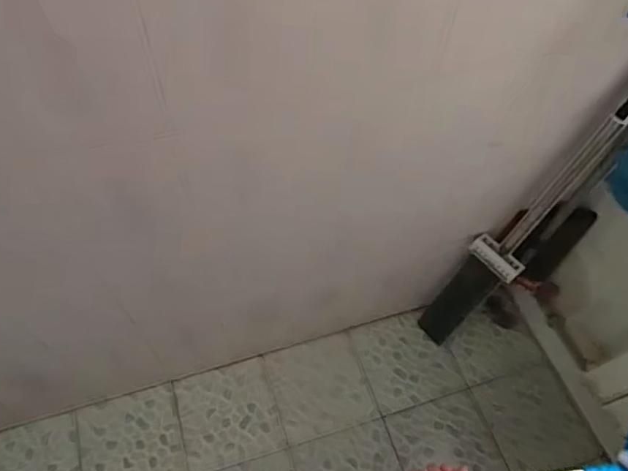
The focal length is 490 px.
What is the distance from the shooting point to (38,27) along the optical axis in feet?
1.896

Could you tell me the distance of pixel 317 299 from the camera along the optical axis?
1404mm

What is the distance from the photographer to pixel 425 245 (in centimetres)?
134.0

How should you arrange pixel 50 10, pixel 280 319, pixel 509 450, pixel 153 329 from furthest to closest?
1. pixel 509 450
2. pixel 280 319
3. pixel 153 329
4. pixel 50 10

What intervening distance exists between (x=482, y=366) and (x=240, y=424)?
81.3 centimetres

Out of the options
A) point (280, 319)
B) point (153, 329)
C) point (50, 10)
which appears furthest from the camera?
point (280, 319)

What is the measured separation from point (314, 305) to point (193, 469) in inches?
24.28

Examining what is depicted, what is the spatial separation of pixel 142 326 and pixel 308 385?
70.2 cm

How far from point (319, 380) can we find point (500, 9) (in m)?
1.195

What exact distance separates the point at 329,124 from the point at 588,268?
95.4cm

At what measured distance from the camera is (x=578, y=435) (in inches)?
58.59

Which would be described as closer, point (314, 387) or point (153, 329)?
point (153, 329)

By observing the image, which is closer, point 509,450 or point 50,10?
point 50,10

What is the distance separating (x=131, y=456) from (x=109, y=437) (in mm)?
90

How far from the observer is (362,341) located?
63.09 inches

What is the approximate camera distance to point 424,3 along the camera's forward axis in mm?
655

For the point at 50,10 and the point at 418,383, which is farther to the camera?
the point at 418,383

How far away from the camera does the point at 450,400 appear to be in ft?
5.289

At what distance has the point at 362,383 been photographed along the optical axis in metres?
1.570

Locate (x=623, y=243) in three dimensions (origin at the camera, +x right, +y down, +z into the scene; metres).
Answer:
(0.760, 0.021, 1.252)

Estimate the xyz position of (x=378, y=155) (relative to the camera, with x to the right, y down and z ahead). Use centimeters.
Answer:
(12.4, -15.6, 97.2)

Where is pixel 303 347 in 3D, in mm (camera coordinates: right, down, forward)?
(-38, 379, 1643)

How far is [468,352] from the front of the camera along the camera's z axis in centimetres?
166.0
